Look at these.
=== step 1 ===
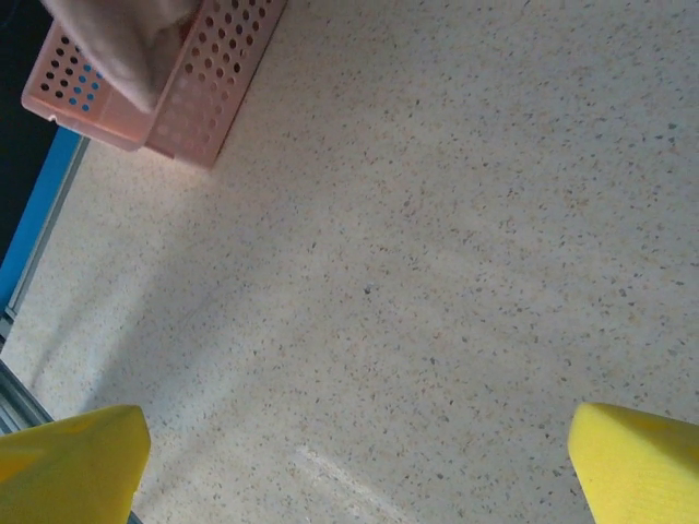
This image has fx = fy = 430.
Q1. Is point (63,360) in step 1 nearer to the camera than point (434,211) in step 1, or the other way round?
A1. Point (434,211) in step 1 is in front.

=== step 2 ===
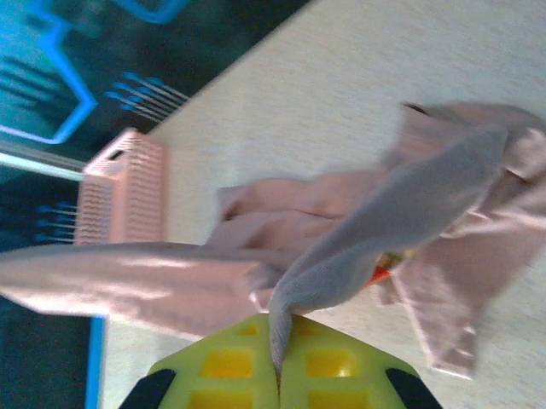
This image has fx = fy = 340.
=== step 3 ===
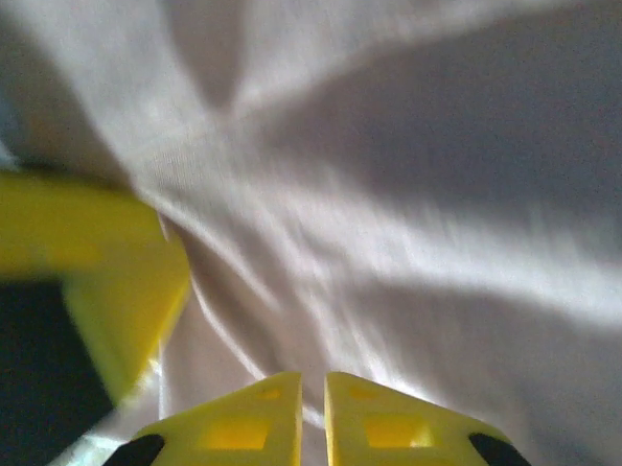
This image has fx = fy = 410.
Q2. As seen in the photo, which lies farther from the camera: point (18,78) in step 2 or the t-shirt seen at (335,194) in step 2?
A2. Point (18,78) in step 2 is the more distant one.

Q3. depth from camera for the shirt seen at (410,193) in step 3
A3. 0.110 meters from the camera.

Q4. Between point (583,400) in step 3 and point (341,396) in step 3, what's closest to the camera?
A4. That's point (341,396) in step 3.

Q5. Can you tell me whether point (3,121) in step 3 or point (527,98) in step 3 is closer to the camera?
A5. Point (527,98) in step 3 is the nearer one.

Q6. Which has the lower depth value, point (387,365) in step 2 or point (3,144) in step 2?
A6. point (387,365) in step 2

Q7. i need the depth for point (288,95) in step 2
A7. Roughly 0.506 meters from the viewpoint.

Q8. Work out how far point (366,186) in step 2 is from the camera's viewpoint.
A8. Point (366,186) in step 2 sits about 0.380 meters away.

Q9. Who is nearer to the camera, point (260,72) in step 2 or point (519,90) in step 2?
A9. Pretty sure it's point (519,90) in step 2.

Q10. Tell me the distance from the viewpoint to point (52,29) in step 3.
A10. It's 0.119 meters away.

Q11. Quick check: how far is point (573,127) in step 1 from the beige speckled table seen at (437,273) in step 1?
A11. 0.132 meters or so.

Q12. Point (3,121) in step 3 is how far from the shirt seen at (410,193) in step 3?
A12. Somewhere around 0.140 meters.

